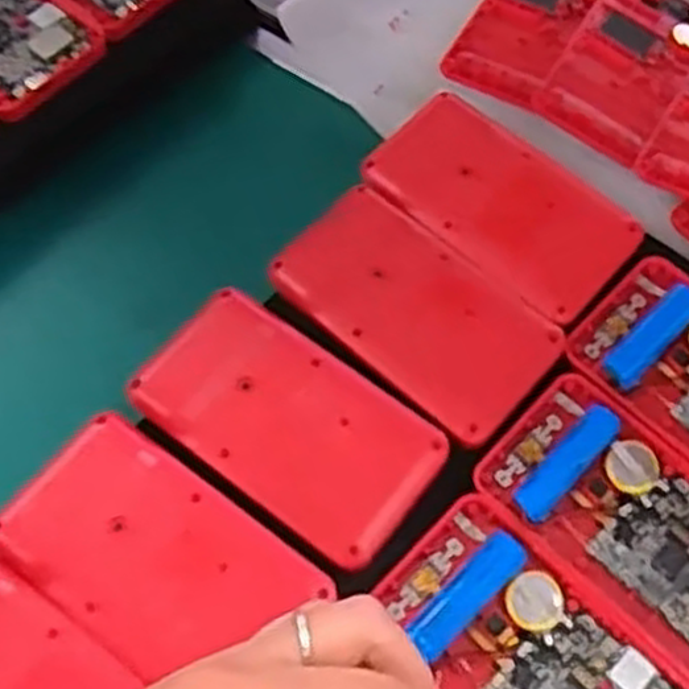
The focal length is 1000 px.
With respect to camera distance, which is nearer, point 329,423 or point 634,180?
point 329,423

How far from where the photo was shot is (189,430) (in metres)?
0.404

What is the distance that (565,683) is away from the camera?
357mm

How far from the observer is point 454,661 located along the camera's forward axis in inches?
14.36

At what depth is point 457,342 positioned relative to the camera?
0.409 m

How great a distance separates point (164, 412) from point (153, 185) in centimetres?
14.4

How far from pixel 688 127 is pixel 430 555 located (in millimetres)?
235

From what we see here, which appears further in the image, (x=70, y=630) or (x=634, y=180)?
(x=634, y=180)

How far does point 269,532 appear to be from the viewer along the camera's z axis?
1.264 ft

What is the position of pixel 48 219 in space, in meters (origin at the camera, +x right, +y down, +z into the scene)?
(-0.136, -0.060, 0.490)

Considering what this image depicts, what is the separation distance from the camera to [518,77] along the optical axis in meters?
0.475

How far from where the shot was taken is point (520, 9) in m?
0.494

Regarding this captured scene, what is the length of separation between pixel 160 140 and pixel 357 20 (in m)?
0.116

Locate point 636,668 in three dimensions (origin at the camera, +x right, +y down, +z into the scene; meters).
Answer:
(0.103, 0.112, 0.356)

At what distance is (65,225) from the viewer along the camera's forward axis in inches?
19.38

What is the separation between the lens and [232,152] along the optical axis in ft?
1.697

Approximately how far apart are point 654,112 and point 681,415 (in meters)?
0.159

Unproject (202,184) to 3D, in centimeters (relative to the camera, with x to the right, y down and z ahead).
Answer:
(-7.0, -8.2, 51.2)

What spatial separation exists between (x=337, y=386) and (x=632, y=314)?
0.127 m

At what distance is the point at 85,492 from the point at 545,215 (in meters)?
0.212
